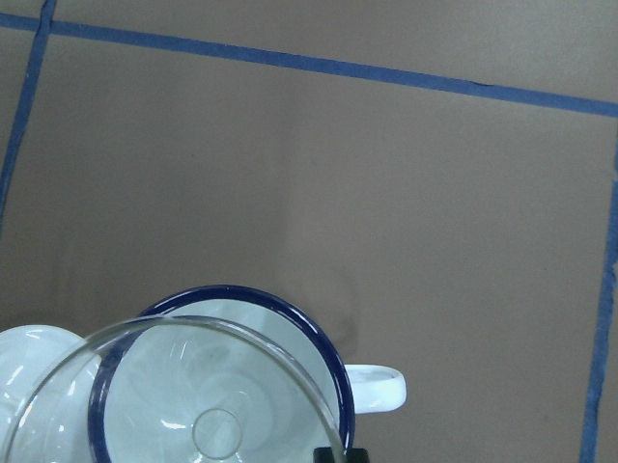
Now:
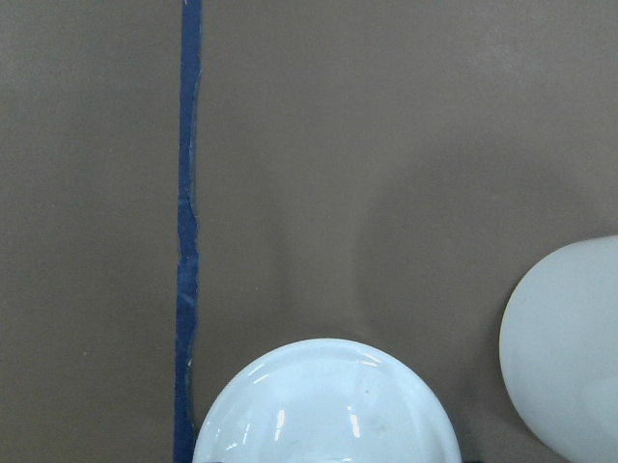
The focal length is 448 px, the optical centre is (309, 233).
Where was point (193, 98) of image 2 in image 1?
[17, 146]
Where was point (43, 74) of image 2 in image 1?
out of view
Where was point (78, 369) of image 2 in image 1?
out of view
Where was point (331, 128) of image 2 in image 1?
[104, 184]
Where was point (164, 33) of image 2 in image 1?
[9, 96]
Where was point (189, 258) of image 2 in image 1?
out of view
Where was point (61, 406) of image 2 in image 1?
out of view
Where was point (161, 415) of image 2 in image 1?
out of view
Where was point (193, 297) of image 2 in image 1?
out of view
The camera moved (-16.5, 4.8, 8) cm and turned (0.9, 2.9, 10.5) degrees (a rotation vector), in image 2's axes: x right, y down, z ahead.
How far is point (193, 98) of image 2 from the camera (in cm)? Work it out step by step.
In image 1: (17, 146)
Lens distortion: small
With the camera's turn undone = (17, 146) rotated by (-0.9, -2.9, -10.5) degrees = (-27, 209)
Disparity in x = -27 - 193 = -220 px
Pixels from centre = -27 - 309 = -336 px
Depth = (focal length × move right - pixels from centre × move ahead) / disparity = (448 × (-16.5) - (-336) × 8) / (-220) = (-7392 - (-2688)) / (-220) = -4704 / (-220) = 21.4 cm
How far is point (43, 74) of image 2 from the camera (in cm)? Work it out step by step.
In image 1: out of view, so can't triangulate
Depth by eye ≈ 21.4 cm
